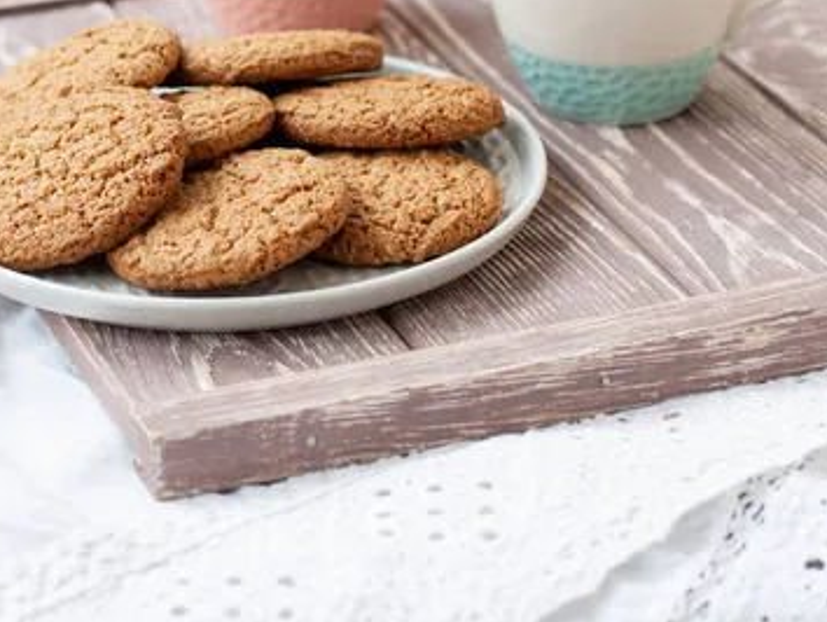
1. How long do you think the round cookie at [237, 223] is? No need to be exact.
64 mm.
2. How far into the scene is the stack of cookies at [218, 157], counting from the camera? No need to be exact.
816 mm.
